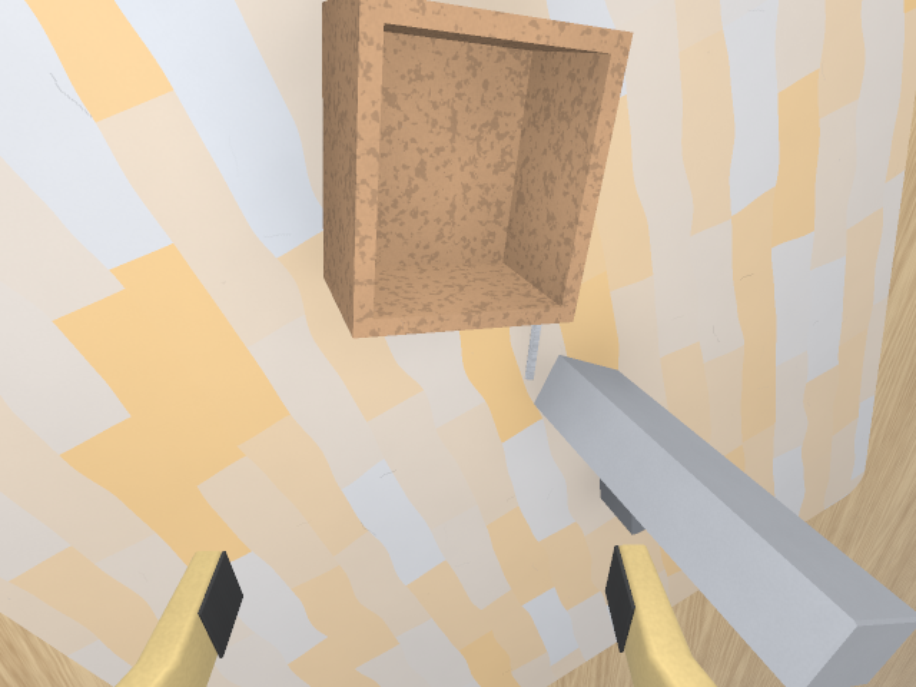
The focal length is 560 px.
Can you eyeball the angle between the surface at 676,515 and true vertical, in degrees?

0

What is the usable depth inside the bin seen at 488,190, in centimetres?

4

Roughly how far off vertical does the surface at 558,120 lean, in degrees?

0

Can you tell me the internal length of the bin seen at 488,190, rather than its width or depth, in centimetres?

6

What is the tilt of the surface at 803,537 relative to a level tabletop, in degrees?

90

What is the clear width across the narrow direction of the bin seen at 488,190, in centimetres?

5

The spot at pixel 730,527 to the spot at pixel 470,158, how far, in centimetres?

13

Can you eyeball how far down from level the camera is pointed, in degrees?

55

